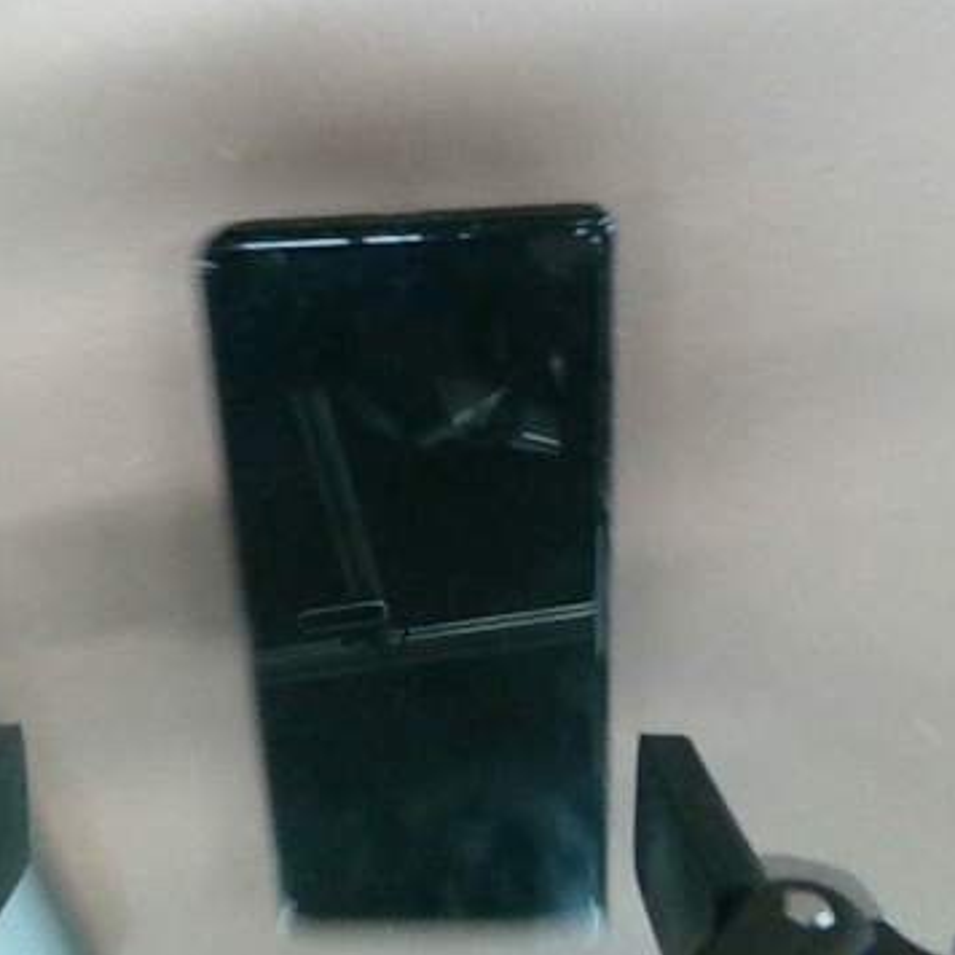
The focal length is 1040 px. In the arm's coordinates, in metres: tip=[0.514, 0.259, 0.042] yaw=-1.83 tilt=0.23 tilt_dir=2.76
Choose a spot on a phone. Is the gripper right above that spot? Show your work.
Phone: pixel (409, 548)
Spot straight below the gripper: (356, 646)
Offset right in the image ≈ 0.010 m
Offset up in the image ≈ 0.021 m
Image right, in the arm's axes = (cos(yaw), sin(yaw)) = (cos(-1.83), sin(-1.83)) = (-0.256, -0.967)
Image up, in the arm's axes = (-sin(yaw), cos(yaw)) = (0.967, -0.256)
Move = offset right × image right + offset up × image up = 0.010 × (-0.256, -0.967) + 0.021 × (0.967, -0.256) = (0.018, -0.015) m
Goal = tip + move = (0.514, 0.259) + (0.018, -0.015) = (0.532, 0.244) m
Distance to move = √(0.018² + (-0.015)²) = 0.023 m
Lined up (within 0.02 m)? 0.023 ≥ 0.02, so no
